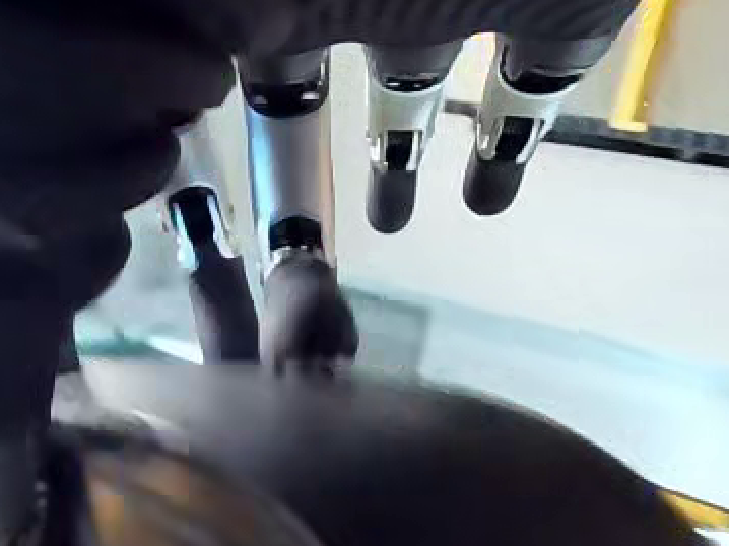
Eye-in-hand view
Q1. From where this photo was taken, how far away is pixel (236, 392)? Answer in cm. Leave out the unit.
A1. 6.4

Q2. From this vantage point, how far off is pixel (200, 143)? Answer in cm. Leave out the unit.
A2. 17.9

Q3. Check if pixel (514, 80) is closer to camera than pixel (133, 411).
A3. no

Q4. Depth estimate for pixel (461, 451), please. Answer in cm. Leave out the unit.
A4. 6.3

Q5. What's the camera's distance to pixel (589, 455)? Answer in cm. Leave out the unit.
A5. 7.0

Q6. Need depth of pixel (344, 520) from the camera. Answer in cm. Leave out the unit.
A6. 5.2

